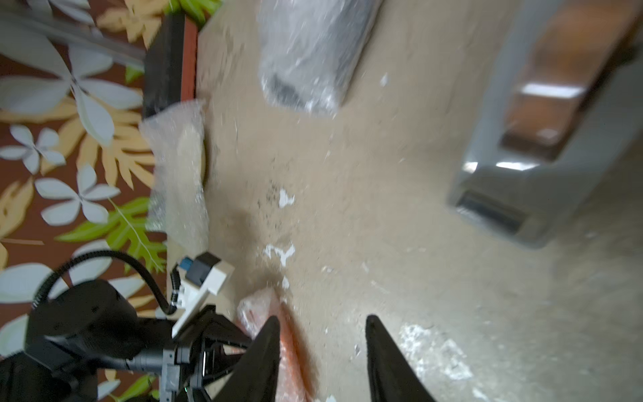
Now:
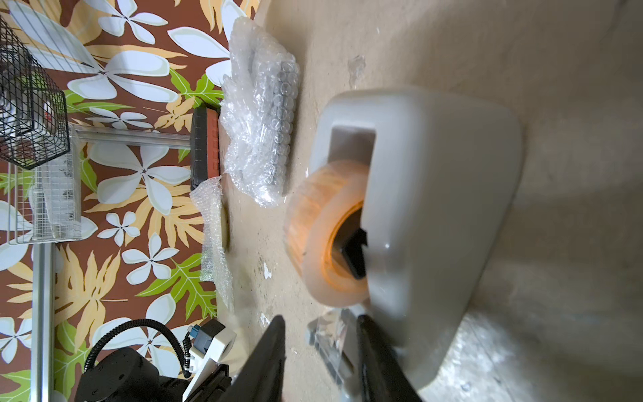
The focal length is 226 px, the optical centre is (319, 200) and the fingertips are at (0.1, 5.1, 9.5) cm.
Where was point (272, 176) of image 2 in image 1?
[343, 77]
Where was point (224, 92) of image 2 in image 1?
out of view
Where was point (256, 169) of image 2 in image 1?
[322, 68]
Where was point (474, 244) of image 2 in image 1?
out of view
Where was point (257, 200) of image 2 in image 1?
[309, 105]
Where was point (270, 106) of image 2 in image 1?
out of view
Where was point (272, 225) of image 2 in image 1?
[306, 144]
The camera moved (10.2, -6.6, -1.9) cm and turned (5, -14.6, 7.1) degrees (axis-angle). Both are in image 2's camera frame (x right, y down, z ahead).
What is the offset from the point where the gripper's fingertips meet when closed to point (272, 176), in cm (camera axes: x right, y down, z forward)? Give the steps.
Same point in image 1: (343, 77)
Lens distortion: small
Without the rotation = (343, 77) rotated by (-5, 14.6, -7.1) degrees = (387, 90)
Disparity in x = 387 − 272 = 115 px
Pixels from centre = 387 − 319 = 68 px
Depth = (focal length × move right − pixels from centre × move ahead) ÷ disparity = (226 × 10.2 − 68 × (-1.9)) ÷ 115 = (2305.2 − (-129.2)) ÷ 115 = 2434.4 ÷ 115 = 21.2 cm
Right of the camera ≈ -4.4 cm
Down from the camera ≈ -2.1 cm
Offset = (right, down, depth) − fingertips = (-4.4, -2.1, 21.2) − (0.1, 5.1, 9.5) = (-4.5, -7.2, 11.7) cm
Between the fingers? no
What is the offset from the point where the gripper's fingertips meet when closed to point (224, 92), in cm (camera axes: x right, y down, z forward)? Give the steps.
Same point in image 1: out of view, so can't triangulate
Depth ≈ 22.4 cm
Right of the camera ≈ -9.4 cm
Down from the camera ≈ -9.9 cm
Offset = (right, down, depth) − fingertips = (-9.4, -9.9, 22.4) − (0.1, 5.1, 9.5) = (-9.5, -15.0, 12.9) cm
Between the fingers? no
